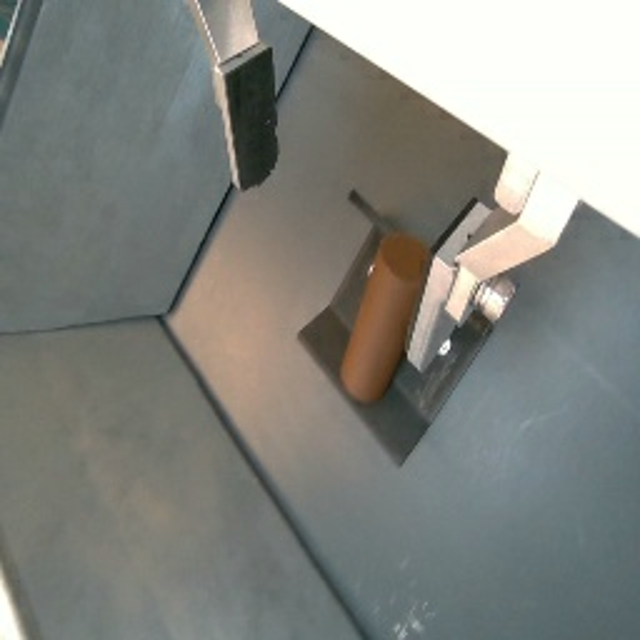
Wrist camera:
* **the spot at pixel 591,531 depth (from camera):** 27.7 cm
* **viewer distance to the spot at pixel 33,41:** 35.3 cm
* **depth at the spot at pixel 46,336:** 43.8 cm
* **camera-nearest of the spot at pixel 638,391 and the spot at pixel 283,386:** The spot at pixel 638,391
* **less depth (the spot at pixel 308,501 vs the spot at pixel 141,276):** The spot at pixel 308,501
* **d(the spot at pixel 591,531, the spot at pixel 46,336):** 53.6 cm
